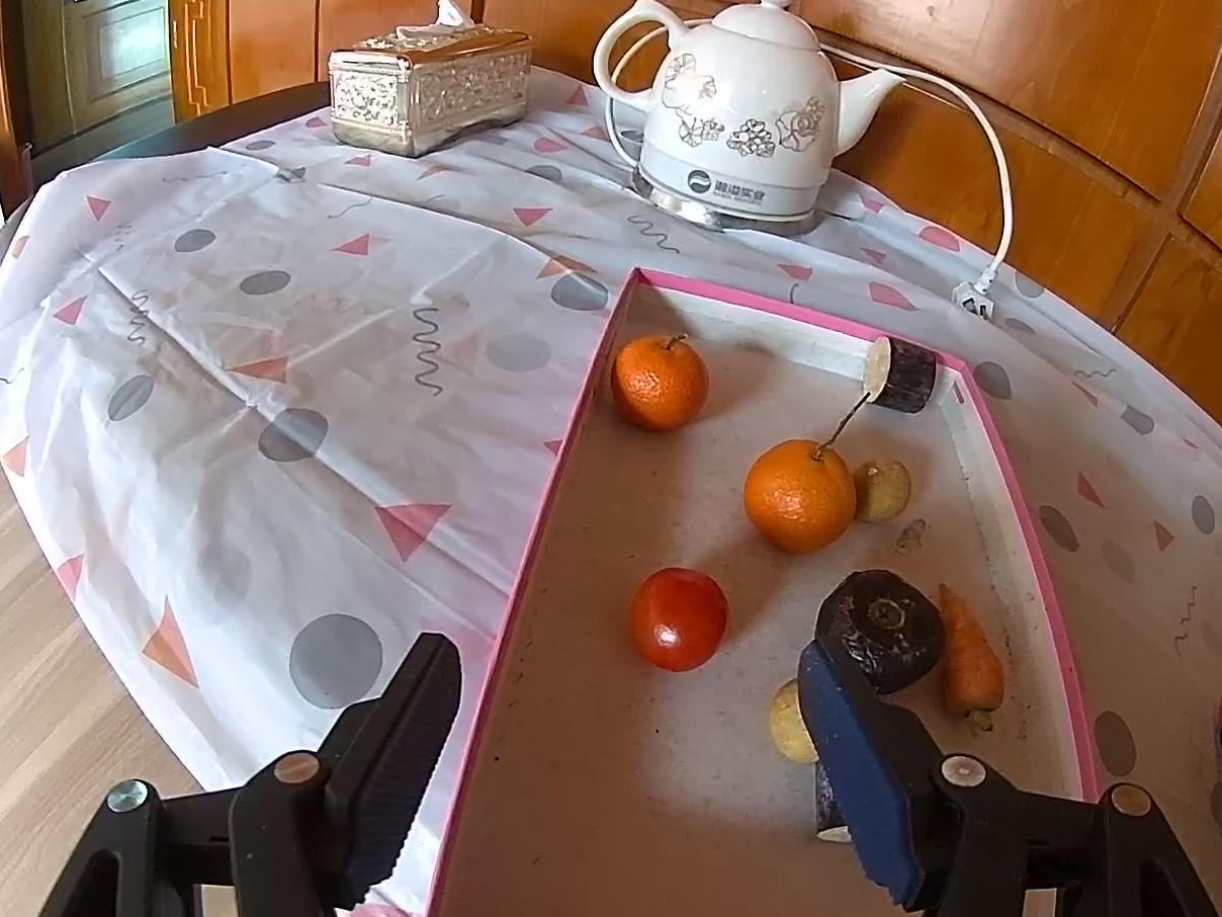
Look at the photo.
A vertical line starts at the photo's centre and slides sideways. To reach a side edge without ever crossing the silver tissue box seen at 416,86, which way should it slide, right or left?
Right
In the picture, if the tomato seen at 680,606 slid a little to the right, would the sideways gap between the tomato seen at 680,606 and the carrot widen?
No
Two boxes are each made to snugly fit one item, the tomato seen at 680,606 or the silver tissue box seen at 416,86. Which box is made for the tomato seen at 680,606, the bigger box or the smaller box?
The smaller box
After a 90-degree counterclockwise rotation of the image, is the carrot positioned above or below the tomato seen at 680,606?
Above
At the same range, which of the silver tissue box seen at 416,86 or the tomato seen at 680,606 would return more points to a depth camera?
The silver tissue box
